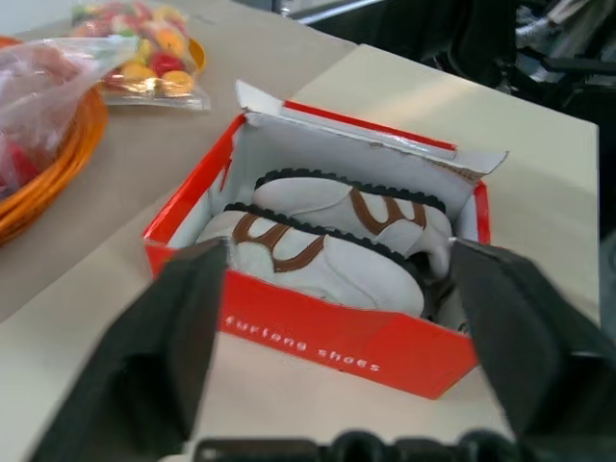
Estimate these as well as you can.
**Find out if the point at <397, 94> is farther than 1 m from the camera**
nope

**quick check: the point at <578, 182> or the point at <405, 283> closer to cam? Tell me briefly.**
the point at <405, 283>

**What depth does the camera see the point at <186, 310> at? Tell me briefly.**
The camera is 0.068 m from the point at <186, 310>.

